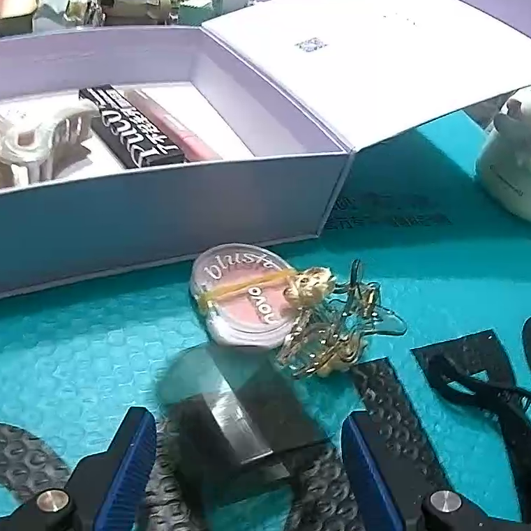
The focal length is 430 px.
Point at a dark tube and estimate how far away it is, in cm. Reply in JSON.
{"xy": [141, 134], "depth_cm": 24.1}
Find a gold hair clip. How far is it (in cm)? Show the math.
Position in the image: (329, 328)
Opposite edges: (280, 348), (379, 284)
Size in pixels = √((379 - 280)² + (348 - 284)²) = 118 px
True size ≈ 4.8 cm
Depth = focal length · true size / size in pixels = 430 · 4.8 / 118 = 17.5 cm
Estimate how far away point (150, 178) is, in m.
0.163
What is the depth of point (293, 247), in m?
0.234
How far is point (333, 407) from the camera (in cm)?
17.4
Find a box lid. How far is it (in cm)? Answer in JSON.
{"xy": [392, 51], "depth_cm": 23.9}
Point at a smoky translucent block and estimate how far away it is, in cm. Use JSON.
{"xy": [240, 435], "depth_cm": 15.8}
